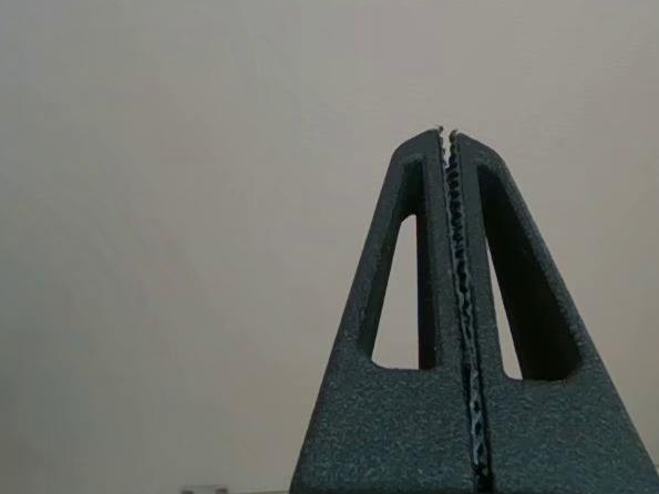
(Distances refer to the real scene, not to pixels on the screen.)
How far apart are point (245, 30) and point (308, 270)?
230 mm

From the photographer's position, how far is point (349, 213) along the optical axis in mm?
592

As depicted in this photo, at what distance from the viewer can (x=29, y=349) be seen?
0.703 m

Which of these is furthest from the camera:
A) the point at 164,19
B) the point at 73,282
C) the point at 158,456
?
the point at 158,456

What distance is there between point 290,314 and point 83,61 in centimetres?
29.1

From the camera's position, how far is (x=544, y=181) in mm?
572

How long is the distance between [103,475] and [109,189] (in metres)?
0.413

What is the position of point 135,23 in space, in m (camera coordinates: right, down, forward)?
(-0.133, -0.153, 0.485)

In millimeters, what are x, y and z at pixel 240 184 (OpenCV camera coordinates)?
(-71, -50, 574)

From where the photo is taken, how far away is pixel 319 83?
1.688 ft

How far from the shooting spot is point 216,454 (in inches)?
32.26

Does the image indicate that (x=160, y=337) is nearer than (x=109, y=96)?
No

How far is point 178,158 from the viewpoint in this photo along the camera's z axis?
558mm

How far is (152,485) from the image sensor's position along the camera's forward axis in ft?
2.819

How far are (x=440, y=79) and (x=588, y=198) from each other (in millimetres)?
176

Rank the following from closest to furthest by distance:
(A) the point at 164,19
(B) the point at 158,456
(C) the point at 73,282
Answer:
(A) the point at 164,19, (C) the point at 73,282, (B) the point at 158,456

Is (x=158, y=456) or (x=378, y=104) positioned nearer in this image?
(x=378, y=104)

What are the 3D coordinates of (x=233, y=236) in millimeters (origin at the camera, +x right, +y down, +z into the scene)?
(-82, -9, 609)

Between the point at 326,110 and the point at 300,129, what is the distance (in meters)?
0.026

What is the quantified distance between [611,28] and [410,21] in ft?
0.475

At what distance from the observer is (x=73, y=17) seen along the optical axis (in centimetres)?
48.2

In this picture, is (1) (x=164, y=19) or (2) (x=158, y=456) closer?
(1) (x=164, y=19)

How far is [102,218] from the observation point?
596 mm
